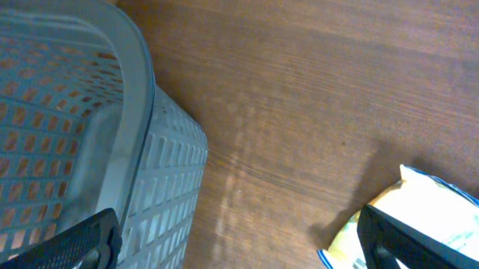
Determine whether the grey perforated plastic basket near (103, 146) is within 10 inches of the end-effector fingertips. no
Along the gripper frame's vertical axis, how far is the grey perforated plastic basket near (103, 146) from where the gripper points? down: 5.4 inches
